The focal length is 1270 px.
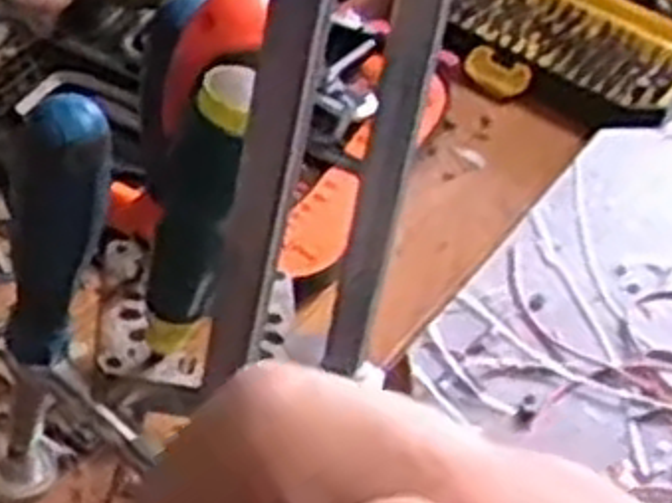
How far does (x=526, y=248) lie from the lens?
1.578 meters

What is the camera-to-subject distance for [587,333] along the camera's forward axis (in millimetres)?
1518

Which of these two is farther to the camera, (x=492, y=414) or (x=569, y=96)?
(x=492, y=414)

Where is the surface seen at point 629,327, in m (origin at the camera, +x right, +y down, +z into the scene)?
(0.340, 0.089, 1.523)

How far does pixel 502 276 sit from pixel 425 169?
0.884 metres

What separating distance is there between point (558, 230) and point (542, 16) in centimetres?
85.6

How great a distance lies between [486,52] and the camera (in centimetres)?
72.5

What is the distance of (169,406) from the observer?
17.48 inches

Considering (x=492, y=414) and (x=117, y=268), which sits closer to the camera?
(x=117, y=268)

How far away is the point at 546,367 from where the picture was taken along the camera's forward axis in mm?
1474

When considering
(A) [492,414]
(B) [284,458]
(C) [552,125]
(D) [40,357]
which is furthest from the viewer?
(A) [492,414]

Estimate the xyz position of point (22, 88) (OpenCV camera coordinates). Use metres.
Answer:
(-0.162, -0.085, 0.647)

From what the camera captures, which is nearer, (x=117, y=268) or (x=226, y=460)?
(x=226, y=460)

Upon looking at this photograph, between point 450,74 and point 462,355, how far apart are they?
788 mm

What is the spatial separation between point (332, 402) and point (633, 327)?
1420 millimetres

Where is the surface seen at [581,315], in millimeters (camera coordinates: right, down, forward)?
(290, 76, 1541)

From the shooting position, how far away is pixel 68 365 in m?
0.449

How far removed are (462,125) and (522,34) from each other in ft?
0.262

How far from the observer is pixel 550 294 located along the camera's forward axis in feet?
5.108

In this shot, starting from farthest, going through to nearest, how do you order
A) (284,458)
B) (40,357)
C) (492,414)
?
(492,414) > (40,357) > (284,458)

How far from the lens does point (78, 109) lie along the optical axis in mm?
390

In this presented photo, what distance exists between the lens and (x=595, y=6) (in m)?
0.760

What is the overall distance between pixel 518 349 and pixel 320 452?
4.468ft
